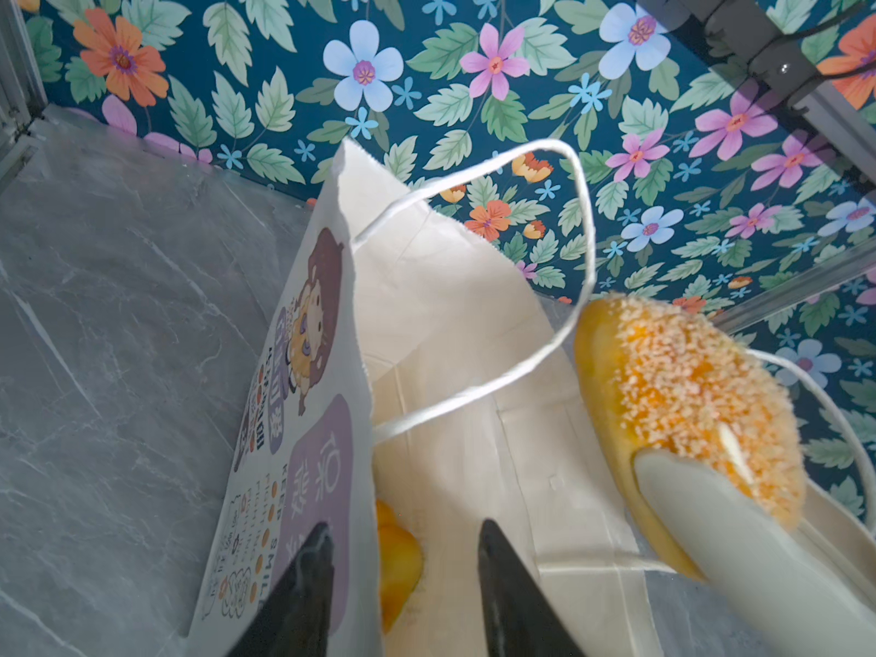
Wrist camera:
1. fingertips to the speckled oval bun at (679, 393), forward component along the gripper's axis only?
2.8 centimetres
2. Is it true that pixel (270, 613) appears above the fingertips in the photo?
no
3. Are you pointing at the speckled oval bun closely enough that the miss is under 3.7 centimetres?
no
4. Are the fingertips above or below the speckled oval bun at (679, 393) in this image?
below
